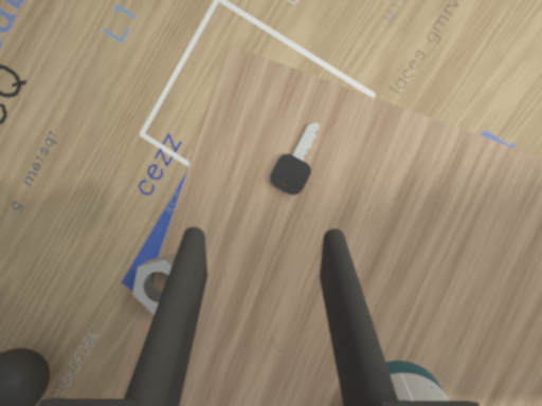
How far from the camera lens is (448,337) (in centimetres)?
24.2

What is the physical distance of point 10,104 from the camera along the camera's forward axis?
0.840ft

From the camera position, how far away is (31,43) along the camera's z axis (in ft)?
0.820

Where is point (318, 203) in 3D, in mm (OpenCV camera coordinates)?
(30, 0, 241)

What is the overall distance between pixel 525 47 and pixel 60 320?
34.8cm

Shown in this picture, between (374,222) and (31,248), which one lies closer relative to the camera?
(374,222)

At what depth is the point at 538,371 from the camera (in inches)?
9.37

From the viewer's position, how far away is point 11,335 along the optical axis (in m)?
0.275

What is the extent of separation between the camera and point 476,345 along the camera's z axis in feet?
0.788

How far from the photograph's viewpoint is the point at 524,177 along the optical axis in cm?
22.7

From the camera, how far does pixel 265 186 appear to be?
0.243 m

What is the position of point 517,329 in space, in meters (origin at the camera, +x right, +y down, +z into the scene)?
(0.153, 0.079, 0.237)

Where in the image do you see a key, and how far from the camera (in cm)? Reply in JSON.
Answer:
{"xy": [294, 165], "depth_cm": 23.7}

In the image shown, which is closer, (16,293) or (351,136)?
(351,136)

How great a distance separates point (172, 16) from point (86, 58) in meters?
0.063

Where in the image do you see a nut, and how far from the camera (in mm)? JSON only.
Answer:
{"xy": [147, 280], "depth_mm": 247}

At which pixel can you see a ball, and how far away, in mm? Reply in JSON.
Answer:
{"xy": [22, 377], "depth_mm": 241}

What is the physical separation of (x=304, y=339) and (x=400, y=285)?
72 mm

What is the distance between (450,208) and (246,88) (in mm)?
147
